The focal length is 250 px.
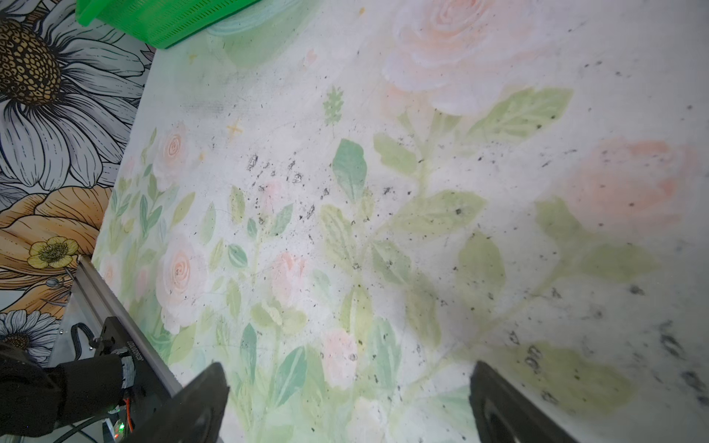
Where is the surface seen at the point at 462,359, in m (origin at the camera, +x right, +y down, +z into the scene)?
(0.067, 0.069, 0.146)

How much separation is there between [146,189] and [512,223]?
0.480m

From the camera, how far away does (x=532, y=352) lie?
130 mm

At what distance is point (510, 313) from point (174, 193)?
0.397 meters

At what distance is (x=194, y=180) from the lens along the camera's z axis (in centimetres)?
32.1

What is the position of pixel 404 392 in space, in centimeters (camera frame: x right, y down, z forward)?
(3.6, 9.5, 15.9)

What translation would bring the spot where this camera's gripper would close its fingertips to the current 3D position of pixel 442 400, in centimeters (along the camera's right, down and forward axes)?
(5.8, 4.2, 5.3)

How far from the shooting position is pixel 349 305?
0.612 feet

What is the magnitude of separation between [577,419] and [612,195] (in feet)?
0.341

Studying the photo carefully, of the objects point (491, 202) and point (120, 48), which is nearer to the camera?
point (491, 202)

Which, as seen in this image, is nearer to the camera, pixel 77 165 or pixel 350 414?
pixel 350 414

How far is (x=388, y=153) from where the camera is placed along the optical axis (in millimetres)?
189

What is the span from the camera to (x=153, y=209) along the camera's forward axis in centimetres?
36.7

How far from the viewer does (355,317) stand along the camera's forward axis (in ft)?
0.600

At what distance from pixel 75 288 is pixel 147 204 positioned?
28.9cm

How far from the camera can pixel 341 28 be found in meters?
0.232

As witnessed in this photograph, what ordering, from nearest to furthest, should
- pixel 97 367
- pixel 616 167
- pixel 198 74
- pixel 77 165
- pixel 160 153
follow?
1. pixel 616 167
2. pixel 97 367
3. pixel 198 74
4. pixel 160 153
5. pixel 77 165

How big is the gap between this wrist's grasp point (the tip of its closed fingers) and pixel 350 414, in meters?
0.105

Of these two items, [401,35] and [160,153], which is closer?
[401,35]

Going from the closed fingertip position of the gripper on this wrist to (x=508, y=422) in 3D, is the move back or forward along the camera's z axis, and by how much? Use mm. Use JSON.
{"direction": "back", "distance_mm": 24}

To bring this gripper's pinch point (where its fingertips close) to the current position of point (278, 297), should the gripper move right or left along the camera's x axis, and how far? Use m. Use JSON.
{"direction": "left", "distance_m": 0.060}

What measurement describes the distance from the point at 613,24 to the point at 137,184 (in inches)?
22.04

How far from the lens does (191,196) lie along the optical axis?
318 mm

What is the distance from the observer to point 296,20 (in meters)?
0.265

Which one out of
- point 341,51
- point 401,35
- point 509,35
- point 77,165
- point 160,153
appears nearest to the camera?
point 509,35

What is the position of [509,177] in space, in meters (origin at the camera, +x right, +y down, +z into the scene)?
(0.096, -0.031, 0.147)

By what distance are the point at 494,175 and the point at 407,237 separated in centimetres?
6.4
